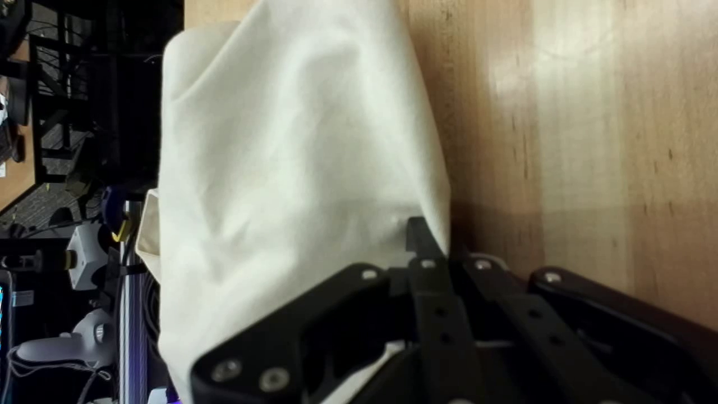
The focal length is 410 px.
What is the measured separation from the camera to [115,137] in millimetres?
2416

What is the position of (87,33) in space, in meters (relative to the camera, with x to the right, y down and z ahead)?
(-2.563, -1.584, 3.884)

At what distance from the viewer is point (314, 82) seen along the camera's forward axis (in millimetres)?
177

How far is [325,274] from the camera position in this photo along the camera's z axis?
6.54 inches

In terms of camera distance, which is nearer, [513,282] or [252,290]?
[513,282]

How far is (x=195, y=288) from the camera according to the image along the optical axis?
0.648ft

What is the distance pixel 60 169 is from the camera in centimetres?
353.8

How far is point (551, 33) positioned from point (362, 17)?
0.233 ft

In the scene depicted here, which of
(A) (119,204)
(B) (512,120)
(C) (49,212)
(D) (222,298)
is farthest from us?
(C) (49,212)

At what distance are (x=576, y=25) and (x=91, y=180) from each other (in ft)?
11.965

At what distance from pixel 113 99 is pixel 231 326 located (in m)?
2.758

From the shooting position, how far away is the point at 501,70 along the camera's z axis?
162 millimetres

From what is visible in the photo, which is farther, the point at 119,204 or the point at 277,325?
the point at 119,204

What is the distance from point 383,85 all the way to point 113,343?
73.2 cm

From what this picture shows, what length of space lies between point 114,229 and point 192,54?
0.504m

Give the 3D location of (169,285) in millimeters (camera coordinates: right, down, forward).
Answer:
(-97, 42, 209)

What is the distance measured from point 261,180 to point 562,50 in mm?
132

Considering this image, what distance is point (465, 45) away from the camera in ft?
0.566

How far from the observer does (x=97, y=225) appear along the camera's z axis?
2.418ft

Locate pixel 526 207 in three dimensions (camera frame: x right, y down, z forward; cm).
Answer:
(6.2, 0.2, 15.4)

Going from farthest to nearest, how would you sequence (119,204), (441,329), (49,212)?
(49,212), (119,204), (441,329)

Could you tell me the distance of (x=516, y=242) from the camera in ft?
0.512

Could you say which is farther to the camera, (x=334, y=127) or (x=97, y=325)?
(x=97, y=325)
